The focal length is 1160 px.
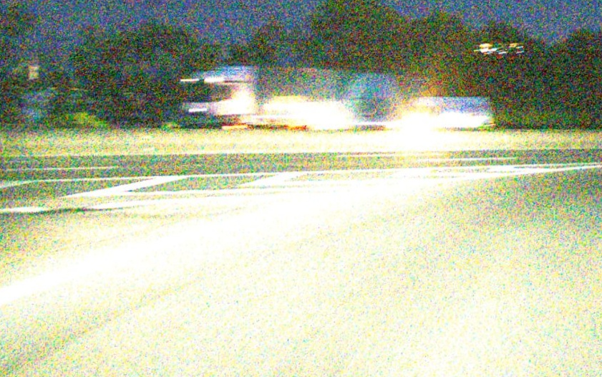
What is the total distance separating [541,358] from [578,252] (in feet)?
21.3

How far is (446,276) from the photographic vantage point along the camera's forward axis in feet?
37.0

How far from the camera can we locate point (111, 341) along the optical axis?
7575 mm

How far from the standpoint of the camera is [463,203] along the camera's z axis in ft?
65.6

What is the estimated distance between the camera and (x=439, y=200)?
20.6m

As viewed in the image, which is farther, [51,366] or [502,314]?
[502,314]

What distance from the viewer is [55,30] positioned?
226 ft

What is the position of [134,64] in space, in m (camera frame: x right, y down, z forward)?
(-10.61, -7.58, 75.42)

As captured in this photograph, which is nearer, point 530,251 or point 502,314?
point 502,314

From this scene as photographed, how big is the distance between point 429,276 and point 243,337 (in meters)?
3.78

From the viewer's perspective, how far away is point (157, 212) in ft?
55.6

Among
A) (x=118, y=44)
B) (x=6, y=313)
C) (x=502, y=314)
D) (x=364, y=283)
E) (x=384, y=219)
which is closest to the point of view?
(x=6, y=313)

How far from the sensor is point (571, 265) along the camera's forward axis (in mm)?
12421

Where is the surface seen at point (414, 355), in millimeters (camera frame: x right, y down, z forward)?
(720, 1012, 7395)

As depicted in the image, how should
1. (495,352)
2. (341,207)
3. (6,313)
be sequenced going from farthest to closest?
(341,207), (6,313), (495,352)

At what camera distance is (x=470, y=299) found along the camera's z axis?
990 centimetres

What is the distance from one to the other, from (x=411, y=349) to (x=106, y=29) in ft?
217

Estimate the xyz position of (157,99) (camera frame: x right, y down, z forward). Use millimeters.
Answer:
(-8788, -5213, 72563)

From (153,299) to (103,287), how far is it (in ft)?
2.55

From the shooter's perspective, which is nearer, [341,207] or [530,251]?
[530,251]

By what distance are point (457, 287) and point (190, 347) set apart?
12.1ft

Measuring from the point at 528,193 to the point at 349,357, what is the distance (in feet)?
54.8

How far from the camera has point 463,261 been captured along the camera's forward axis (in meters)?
12.5
